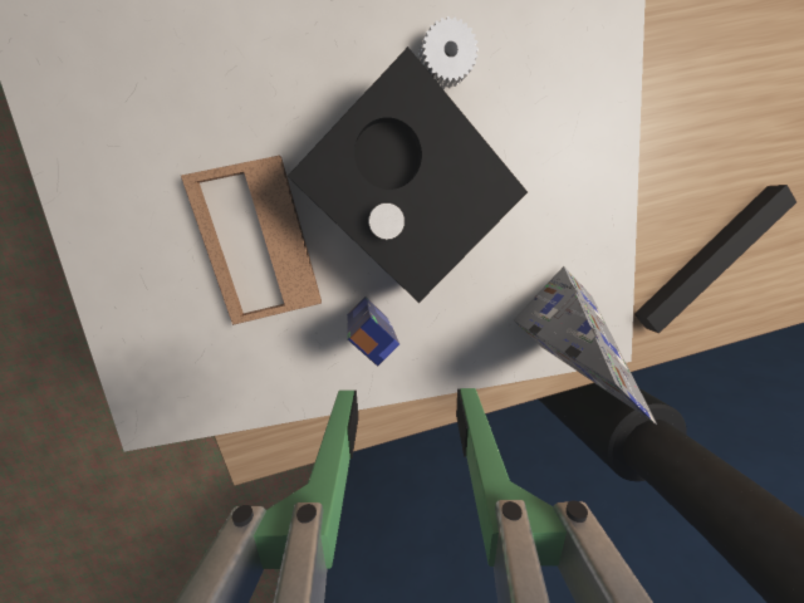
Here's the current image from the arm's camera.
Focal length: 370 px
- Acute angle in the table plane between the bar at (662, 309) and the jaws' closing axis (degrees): 44 deg
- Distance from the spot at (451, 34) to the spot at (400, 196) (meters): 0.131 meters
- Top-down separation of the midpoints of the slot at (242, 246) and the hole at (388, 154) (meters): 0.126 meters
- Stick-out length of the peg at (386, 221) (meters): 0.009 meters
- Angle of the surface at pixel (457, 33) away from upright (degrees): 90 deg
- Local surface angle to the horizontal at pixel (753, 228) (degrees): 1 deg
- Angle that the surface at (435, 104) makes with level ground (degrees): 0 deg
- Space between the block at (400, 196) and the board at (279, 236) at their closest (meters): 0.007 meters
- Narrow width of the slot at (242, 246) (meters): 0.037 meters
